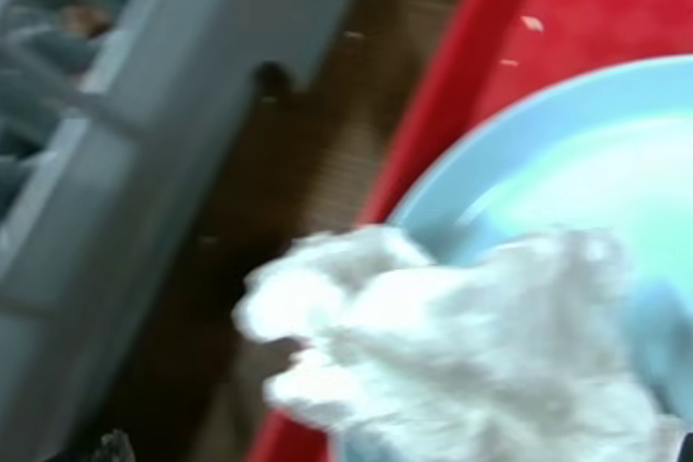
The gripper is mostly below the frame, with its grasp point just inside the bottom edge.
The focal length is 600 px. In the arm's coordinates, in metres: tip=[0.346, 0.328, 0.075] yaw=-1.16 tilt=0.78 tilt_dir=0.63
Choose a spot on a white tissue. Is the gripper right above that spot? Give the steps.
White tissue: pixel (459, 369)
Spot straight below the gripper: (440, 457)
Offset right in the picture: about 0.007 m
Offset up in the picture: about 0.018 m
Picture right, in the arm's axes = (cos(yaw), sin(yaw)) = (cos(-1.16), sin(-1.16)) = (0.399, -0.917)
Picture up, in the arm's axes = (-sin(yaw), cos(yaw)) = (0.917, 0.399)
Move = offset right * picture right + offset up * picture up = 0.007 * (0.399, -0.917) + 0.018 * (0.917, 0.399) = (0.019, 0.001) m
Target = tip + move = (0.346, 0.328) + (0.019, 0.001) = (0.365, 0.329) m
Distance to move = sqrt(0.019^2 + 0.001^2) = 0.019 m
Lined up (within 0.02 m)? 0.019 < 0.02, so yes
